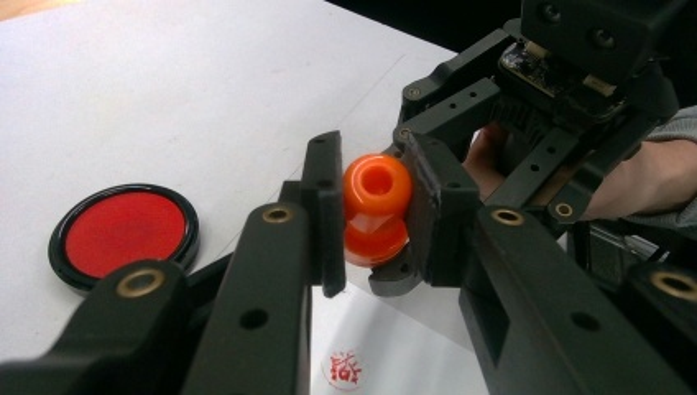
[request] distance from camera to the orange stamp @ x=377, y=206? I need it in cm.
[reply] About 9.4 centimeters
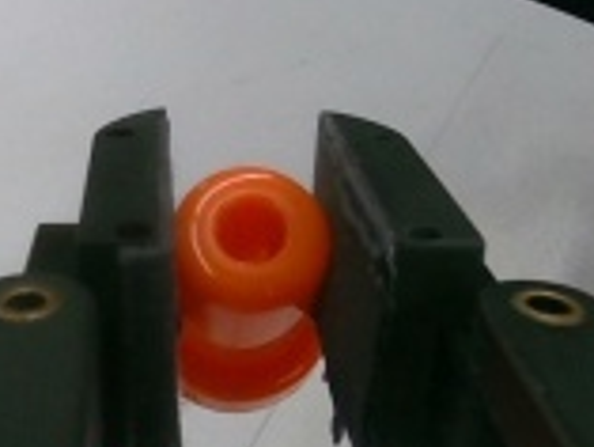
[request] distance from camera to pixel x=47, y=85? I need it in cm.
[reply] About 32.5 centimeters
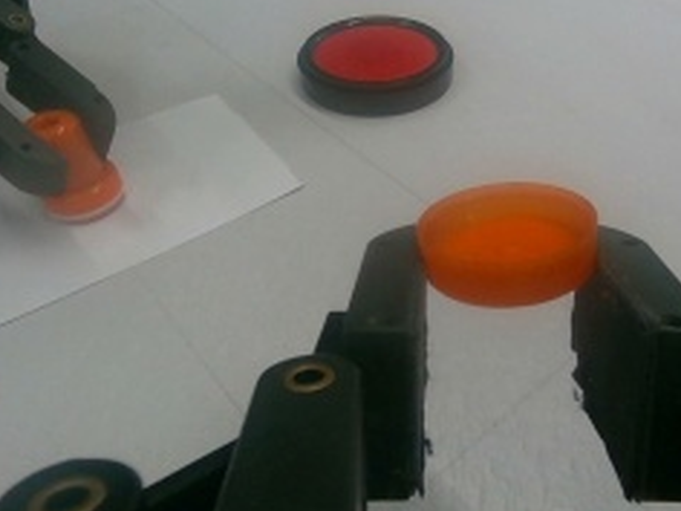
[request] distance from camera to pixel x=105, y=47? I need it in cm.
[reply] About 32.4 centimeters
